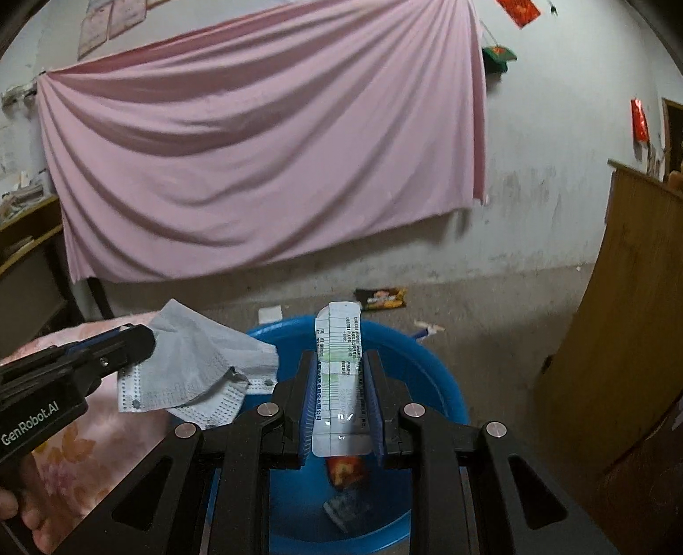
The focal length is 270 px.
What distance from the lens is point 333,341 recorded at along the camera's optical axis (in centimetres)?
12.4

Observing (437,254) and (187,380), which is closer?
(187,380)

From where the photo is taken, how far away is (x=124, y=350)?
102 mm

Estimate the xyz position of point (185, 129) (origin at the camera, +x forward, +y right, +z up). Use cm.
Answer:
(72.2, -53.4, 51.8)

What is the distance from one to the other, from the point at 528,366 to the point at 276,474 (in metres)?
0.88

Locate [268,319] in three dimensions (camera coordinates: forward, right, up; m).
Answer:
(1.064, -0.296, -0.169)

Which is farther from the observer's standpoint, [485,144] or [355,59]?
[485,144]

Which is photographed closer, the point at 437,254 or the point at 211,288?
the point at 211,288

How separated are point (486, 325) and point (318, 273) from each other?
73.4 cm

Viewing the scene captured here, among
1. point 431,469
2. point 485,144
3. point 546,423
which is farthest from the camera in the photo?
point 485,144

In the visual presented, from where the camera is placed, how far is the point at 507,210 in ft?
3.68

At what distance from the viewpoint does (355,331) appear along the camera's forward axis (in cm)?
13.1

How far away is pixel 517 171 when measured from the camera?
1029 mm

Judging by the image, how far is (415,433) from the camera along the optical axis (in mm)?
68

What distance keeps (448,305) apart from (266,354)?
1.08 m

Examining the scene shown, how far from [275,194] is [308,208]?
0.13 m

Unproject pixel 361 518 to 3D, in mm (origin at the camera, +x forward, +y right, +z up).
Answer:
(284, 33, -356)

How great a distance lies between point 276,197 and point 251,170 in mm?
131

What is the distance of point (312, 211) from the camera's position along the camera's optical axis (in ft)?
3.01

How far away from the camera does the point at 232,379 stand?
125 mm

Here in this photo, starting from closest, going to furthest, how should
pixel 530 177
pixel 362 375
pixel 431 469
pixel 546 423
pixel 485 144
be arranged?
pixel 431 469
pixel 362 375
pixel 546 423
pixel 485 144
pixel 530 177

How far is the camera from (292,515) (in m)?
0.29

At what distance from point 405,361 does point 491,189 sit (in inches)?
43.67
